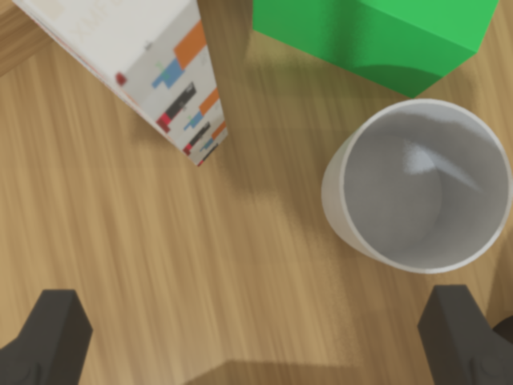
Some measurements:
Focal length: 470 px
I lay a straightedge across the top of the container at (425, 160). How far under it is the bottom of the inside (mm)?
62
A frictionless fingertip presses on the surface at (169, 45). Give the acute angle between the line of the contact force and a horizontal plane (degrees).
0
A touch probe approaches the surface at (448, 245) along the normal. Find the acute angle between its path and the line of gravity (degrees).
88
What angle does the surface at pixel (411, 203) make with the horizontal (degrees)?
0
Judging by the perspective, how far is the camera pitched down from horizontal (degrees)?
87
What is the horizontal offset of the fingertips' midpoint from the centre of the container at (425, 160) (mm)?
82
